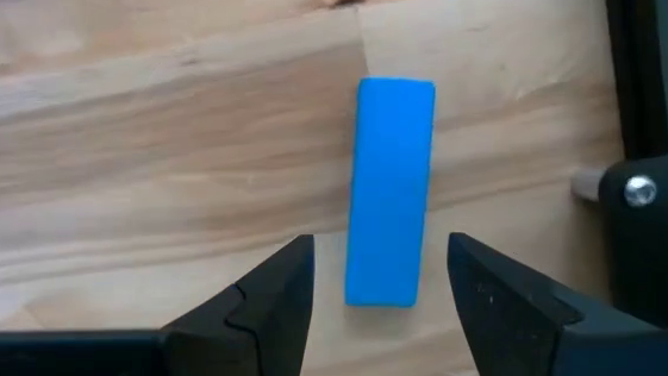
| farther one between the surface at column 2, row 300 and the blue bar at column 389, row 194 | surface at column 2, row 300 |
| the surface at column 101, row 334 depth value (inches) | 1.5 |
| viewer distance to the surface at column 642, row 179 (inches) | 4.6 |
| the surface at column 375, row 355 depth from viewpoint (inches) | 5.9 |
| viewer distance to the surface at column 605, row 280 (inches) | 5.7 |
